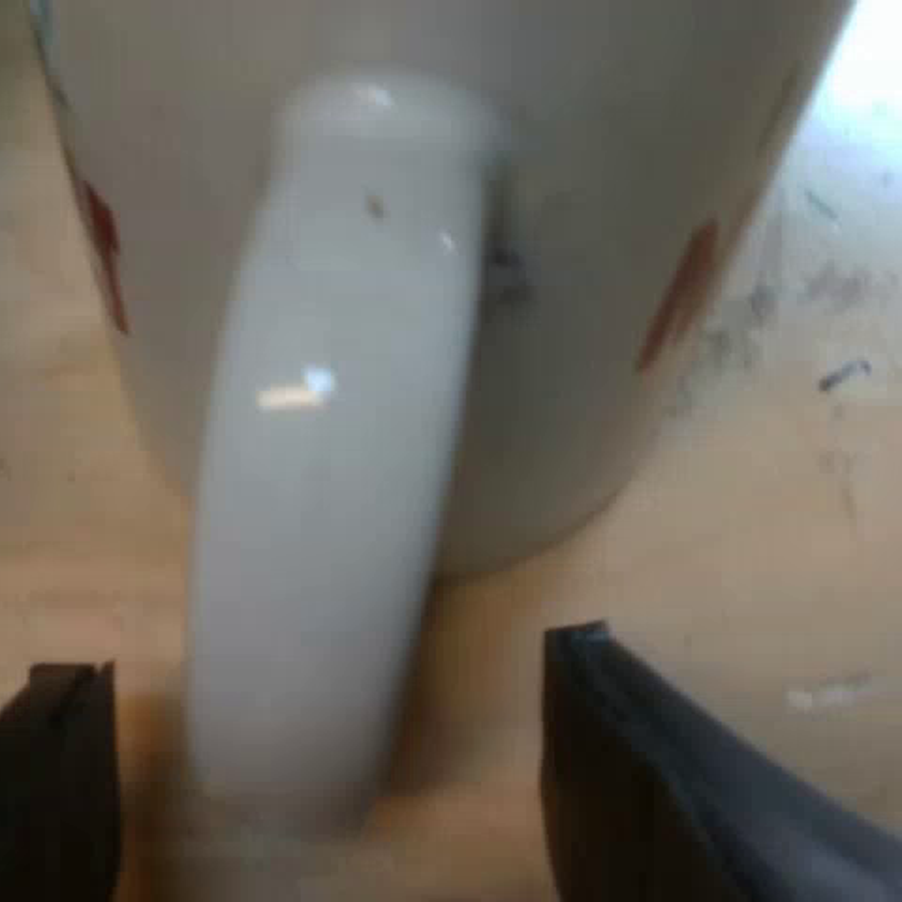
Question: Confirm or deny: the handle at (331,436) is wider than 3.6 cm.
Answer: No.

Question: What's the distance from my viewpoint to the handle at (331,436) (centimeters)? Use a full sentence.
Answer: The depth of the handle at (331,436) is 7.3 cm.

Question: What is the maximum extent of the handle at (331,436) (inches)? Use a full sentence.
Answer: The estimate for the length of the handle at (331,436) is 2.2 in.

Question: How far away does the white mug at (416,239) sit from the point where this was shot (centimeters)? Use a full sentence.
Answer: From where the picture was taken, the white mug at (416,239) is about 7.9 cm away.

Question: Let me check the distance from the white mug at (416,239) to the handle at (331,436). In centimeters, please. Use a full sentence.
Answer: A straight line from the white mug at (416,239) to the handle at (331,436) would be 1.6 cm long.

